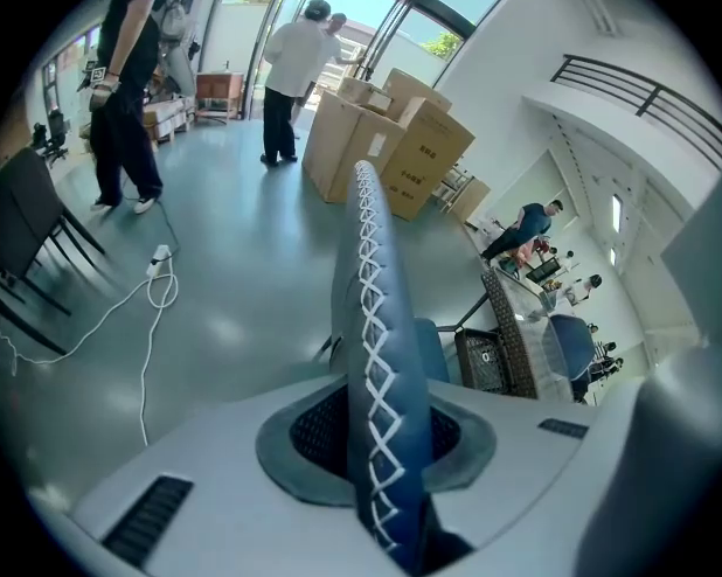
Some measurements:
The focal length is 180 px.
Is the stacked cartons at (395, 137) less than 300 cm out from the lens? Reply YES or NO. YES.
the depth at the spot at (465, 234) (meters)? 2.902 m.
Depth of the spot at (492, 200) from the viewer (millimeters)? 3134 mm.
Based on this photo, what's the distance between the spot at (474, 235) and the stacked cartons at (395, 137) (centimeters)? 323.0 cm.
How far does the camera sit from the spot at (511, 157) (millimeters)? 2272 mm.
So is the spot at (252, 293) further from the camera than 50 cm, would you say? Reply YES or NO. YES.
